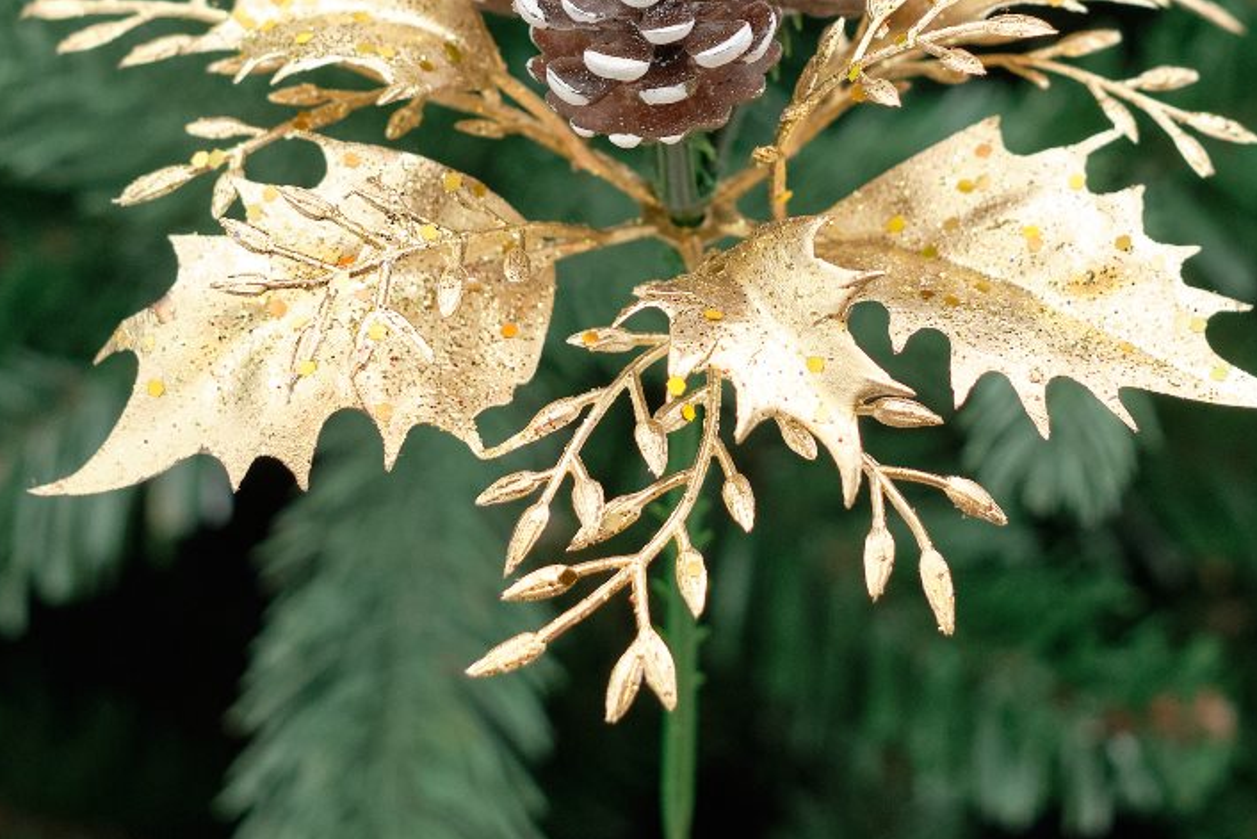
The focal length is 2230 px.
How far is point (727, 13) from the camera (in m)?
0.24
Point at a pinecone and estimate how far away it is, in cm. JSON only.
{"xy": [650, 2], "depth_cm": 23.1}
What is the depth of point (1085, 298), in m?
0.24
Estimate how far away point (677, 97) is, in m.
0.24
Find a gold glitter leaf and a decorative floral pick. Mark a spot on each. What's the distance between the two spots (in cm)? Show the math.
Gold glitter leaf: at (328, 321), depth ≈ 23.9 cm
Decorative floral pick: at (670, 63), depth ≈ 23.8 cm
Gap across the image ≈ 4.6 cm
Depth gap = 23.9 - 23.8 = 0.1 cm
Straight-line distance = sqrt(gap across the image^2 + depth gap^2) = sqrt(4.6^2 + 0.1^2) = 4.6 cm
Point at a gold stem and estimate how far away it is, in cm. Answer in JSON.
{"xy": [659, 533], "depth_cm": 22.9}
